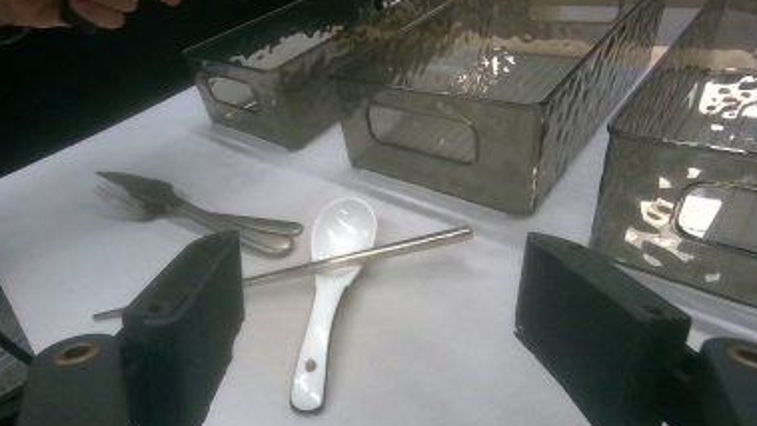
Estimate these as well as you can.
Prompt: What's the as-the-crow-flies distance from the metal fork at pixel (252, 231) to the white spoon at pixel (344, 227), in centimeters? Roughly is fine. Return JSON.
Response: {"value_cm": 7}

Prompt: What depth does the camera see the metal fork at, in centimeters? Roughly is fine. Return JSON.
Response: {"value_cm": 31}

